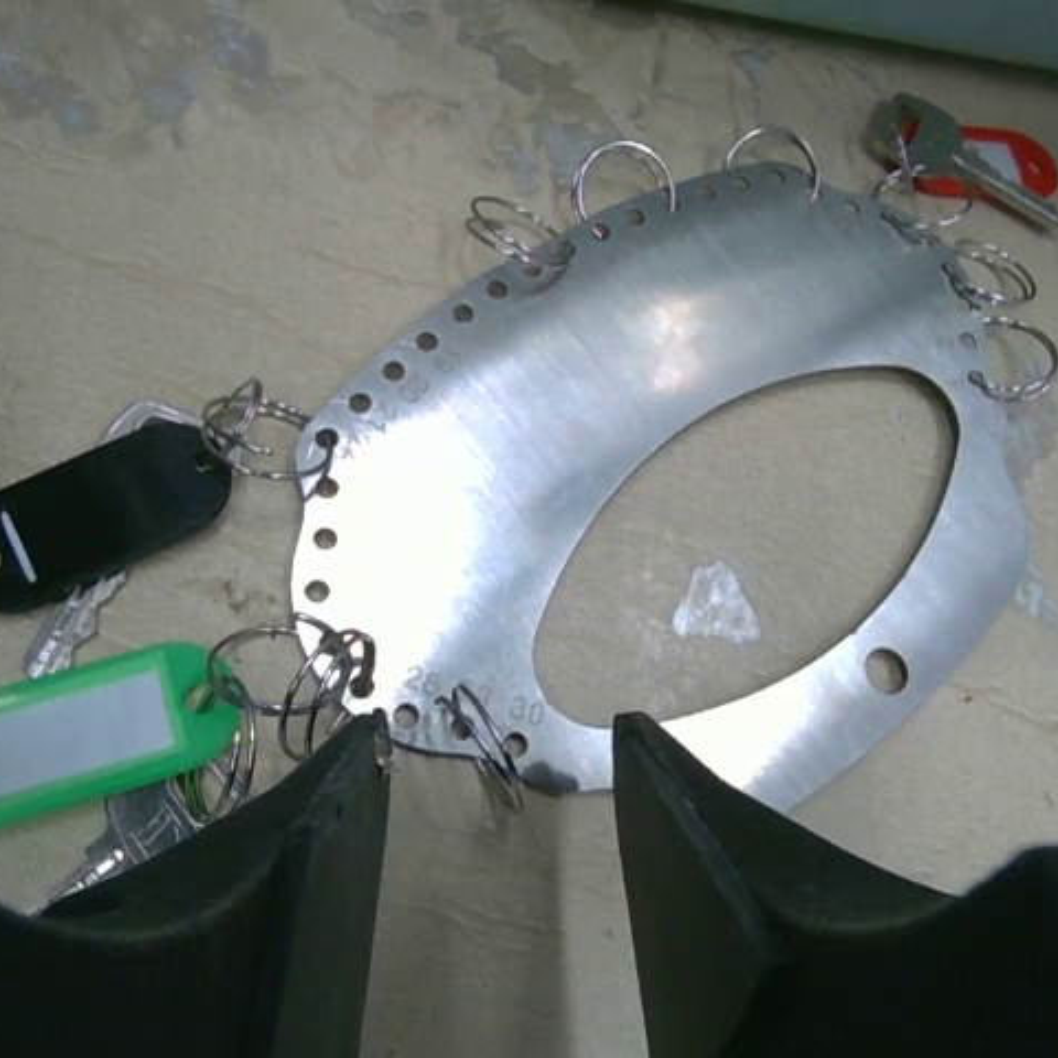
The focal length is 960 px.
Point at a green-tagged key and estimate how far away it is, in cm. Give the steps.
Position in the image: (58, 739)
Edge pixels: (58, 673), (91, 799)
Span in the image = sqrt((91 - 58)**2 + (799 - 673)**2) = 130 px
Real span ~ 2.0 cm
Depth = focal length * real span / span in the image = 960 * 2.0 / 130 = 14.8 cm
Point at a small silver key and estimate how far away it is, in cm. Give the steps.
Position in the image: (940, 155)
Edge pixels: (876, 115), (1052, 203)
Span in the image = sqrt((1052 - 876)**2 + (203 - 115)**2) = 197 px
Real span ~ 5.0 cm
Depth = focal length * real span / span in the image = 960 * 5.0 / 197 = 24.4 cm
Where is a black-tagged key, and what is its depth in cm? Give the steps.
Position in the image: (58, 530)
Edge pixels: (57, 465), (110, 572)
Span in the image = sqrt((110 - 57)**2 + (572 - 465)**2) = 119 px
Real span ~ 2.1 cm
Depth = focal length * real span / span in the image = 960 * 2.1 / 119 = 16.9 cm
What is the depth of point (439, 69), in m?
0.217
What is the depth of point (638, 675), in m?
0.176
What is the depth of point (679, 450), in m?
0.195
